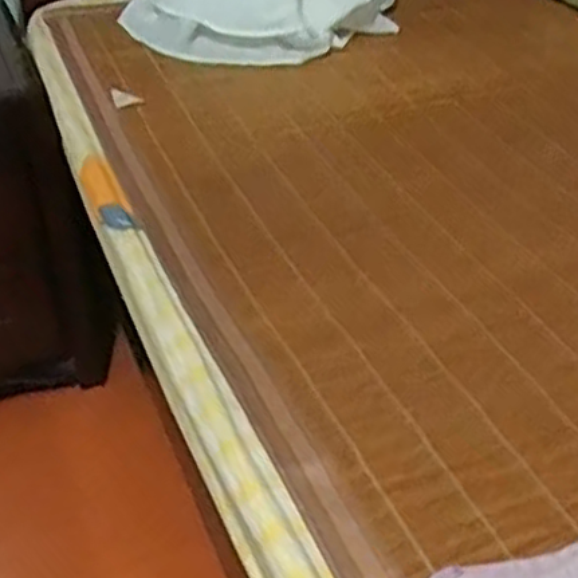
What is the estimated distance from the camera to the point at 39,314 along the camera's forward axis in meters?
1.21

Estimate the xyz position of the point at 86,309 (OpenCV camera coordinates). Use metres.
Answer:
(-0.282, 0.028, 1.233)

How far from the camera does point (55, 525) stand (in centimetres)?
115.2

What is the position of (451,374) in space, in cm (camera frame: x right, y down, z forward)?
(12.2, 6.4, 64.2)

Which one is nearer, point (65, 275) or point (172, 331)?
point (172, 331)

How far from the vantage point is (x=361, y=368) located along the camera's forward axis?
0.64m

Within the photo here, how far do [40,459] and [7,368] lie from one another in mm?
136

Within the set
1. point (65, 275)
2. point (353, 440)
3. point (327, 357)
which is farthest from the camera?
point (65, 275)

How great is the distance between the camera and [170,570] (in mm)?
1070

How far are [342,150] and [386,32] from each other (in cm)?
31.9

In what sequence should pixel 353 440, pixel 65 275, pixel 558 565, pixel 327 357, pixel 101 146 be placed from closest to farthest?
pixel 558 565
pixel 353 440
pixel 327 357
pixel 101 146
pixel 65 275

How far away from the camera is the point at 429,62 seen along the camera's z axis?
1.07 m

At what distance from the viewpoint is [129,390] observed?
1.28 meters

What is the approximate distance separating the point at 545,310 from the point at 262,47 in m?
0.55

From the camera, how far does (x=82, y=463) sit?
3.987 feet

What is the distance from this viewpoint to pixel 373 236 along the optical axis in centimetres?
78.4

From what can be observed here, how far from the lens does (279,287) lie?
0.72 metres

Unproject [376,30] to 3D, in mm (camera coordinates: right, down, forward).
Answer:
(115, -340, 1128)

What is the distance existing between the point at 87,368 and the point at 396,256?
2.245 ft

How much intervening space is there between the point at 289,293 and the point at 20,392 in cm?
70.5

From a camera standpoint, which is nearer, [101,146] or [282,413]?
[282,413]

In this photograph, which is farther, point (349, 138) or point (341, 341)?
point (349, 138)

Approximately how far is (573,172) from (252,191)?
32.5cm
